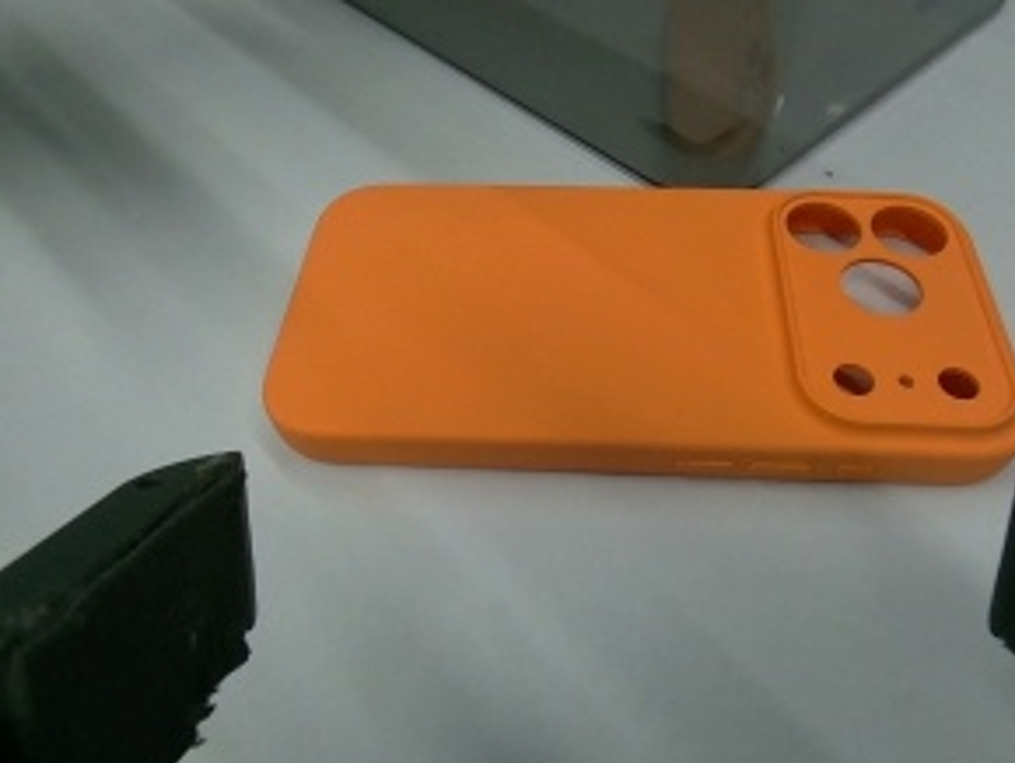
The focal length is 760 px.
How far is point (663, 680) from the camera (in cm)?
12.8
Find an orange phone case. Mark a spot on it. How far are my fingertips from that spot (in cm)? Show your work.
Where the fingertips would meet: pixel (605, 478), depth ≈ 11.2 cm
Orange phone case: pixel (537, 327), depth ≈ 15.9 cm
Forward = object depth - fingertip depth = 15.9 - 11.2 = 4.7 cm
Right of the fingertips ≈ -1.0 cm
Down from the fingertips ≈ -2.8 cm
Straight-line distance = sqrt(forward^2 + right^2 + down^2) = sqrt(4.7^2 + (-1.0)^2 + (-2.8)^2) = 5.6 cm
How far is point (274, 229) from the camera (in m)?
0.20
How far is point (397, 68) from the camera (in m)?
0.23
